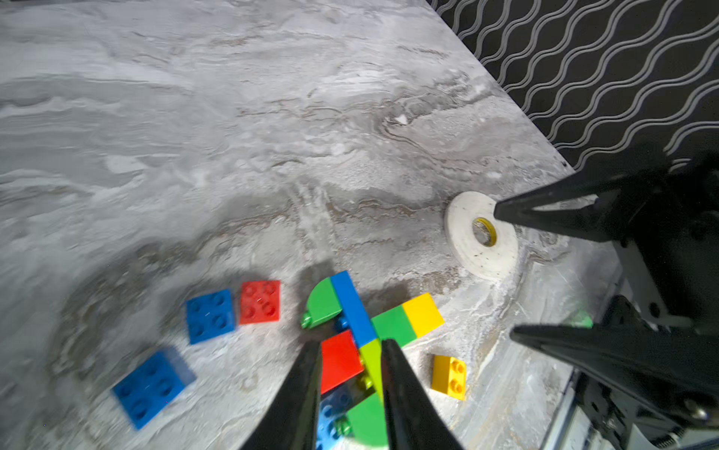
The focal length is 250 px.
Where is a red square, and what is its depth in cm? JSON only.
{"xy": [260, 293], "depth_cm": 21.4}
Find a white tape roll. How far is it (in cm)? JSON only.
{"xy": [490, 261], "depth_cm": 34.1}
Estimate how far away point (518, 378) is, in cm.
30.0
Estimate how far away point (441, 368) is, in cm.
26.0
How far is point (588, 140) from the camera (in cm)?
50.8
